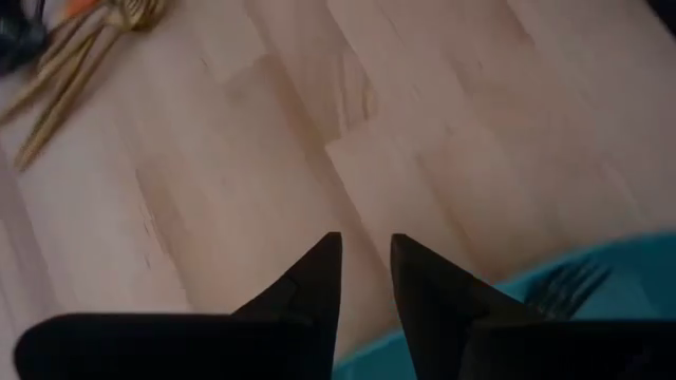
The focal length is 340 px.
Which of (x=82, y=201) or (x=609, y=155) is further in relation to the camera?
(x=82, y=201)

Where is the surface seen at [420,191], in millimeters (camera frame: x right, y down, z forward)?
(49, -1, 209)

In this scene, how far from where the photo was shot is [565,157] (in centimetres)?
19.1

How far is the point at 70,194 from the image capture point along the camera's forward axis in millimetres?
273

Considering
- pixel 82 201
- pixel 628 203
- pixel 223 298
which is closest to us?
pixel 628 203

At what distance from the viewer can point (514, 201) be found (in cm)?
19.6

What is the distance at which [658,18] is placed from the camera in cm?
18.3

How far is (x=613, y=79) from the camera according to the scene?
0.187 m

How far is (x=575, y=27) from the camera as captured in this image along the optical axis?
192 mm

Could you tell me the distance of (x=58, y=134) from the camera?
0.914 ft

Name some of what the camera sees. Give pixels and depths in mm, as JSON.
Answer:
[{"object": "fork", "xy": [571, 285], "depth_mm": 186}, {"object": "teal tray", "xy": [625, 293], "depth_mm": 178}]

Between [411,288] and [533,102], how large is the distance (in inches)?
6.44

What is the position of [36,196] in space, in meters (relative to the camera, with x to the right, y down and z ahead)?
(-0.253, 0.003, 0.282)

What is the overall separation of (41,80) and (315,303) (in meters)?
0.348

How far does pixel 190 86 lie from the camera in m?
0.250

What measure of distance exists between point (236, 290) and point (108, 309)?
0.112 m

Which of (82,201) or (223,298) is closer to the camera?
(223,298)

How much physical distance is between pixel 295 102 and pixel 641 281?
0.728 ft
